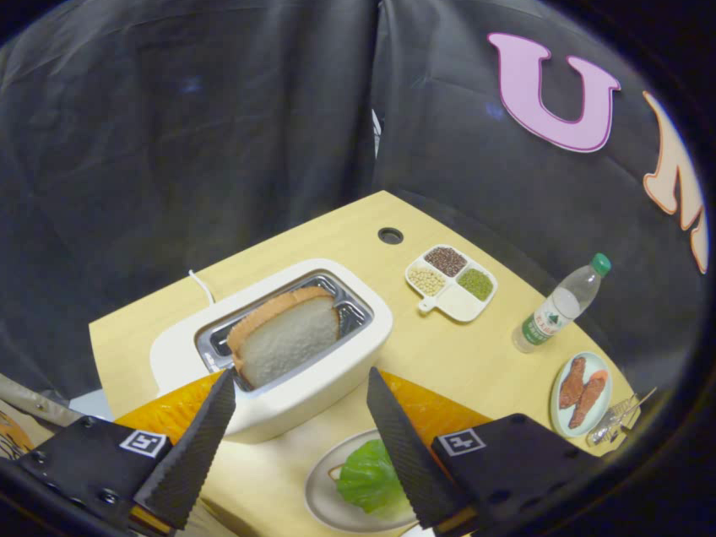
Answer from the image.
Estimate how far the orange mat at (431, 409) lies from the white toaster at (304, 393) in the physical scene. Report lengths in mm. 117 millimeters
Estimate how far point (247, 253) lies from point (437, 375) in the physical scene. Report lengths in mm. 428 millimeters
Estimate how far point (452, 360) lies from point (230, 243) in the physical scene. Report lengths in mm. 670 millimeters
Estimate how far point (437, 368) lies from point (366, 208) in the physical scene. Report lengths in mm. 456 millimeters
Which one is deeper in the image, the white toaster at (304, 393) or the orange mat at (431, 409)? The white toaster
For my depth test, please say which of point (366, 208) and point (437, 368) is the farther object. Point (366, 208)
